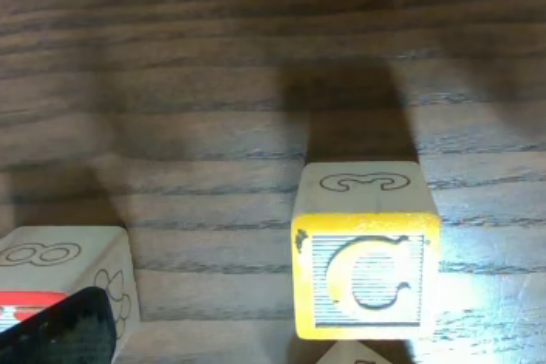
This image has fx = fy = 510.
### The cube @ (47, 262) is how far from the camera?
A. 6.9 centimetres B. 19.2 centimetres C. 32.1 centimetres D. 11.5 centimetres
D

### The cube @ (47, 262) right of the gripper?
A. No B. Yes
A

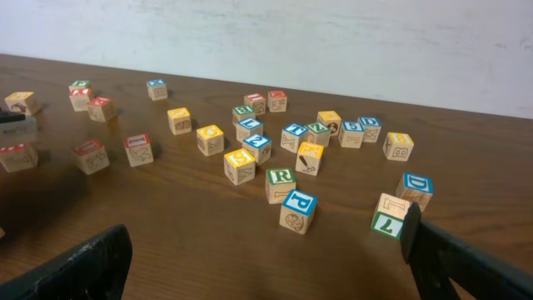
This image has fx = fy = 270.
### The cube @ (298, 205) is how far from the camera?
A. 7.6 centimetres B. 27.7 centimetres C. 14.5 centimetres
B

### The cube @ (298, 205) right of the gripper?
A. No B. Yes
B

